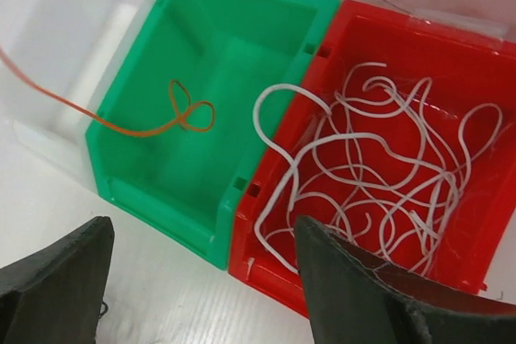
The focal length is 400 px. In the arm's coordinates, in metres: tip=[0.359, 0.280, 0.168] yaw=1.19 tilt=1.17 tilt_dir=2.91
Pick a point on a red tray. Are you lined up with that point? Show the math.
Red tray: pixel (484, 70)
Where the gripper would land if lowered vertically: (261, 245)
Error right in the picture ≈ 0.129 m
Error up in the picture ≈ 0.088 m
Picture right, in the arm's axes = (cos(yaw), sin(yaw)) = (cos(1.19), sin(1.19)) = (0.372, 0.928)
Picture up, in the arm's axes = (-sin(yaw), cos(yaw)) = (-0.928, 0.372)
Move = error right * picture right + error up * picture up = 0.129 * (0.372, 0.928) + 0.088 * (-0.928, 0.372) = (-0.034, 0.152) m
Goal = tip + move = (0.359, 0.280) + (-0.034, 0.152) = (0.325, 0.432) m
Length of the move = sqrt((-0.034)^2 + 0.152^2) = 0.156 m
Lined up (within 0.02 m)? 0.156 >= 0.02, so no
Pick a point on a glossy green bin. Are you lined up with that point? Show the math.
Glossy green bin: pixel (232, 31)
Where the gripper would land if lowered vertically: (261, 245)
Error right in the picture ≈ -0.023 m
Error up in the picture ≈ 0.174 m
Picture right, in the arm's axes = (cos(yaw), sin(yaw)) = (cos(1.19), sin(1.19)) = (0.372, 0.928)
Picture up, in the arm's axes = (-sin(yaw), cos(yaw)) = (-0.928, 0.372)
Move = error right * picture right + error up * picture up = -0.023 * (0.372, 0.928) + 0.174 * (-0.928, 0.372) = (-0.170, 0.043) m
Goal = tip + move = (0.359, 0.280) + (-0.170, 0.043) = (0.189, 0.323) m
Length of the move = sqrt((-0.170)^2 + 0.043^2) = 0.175 m
Lined up (within 0.02 m)? 0.175 >= 0.02, so no
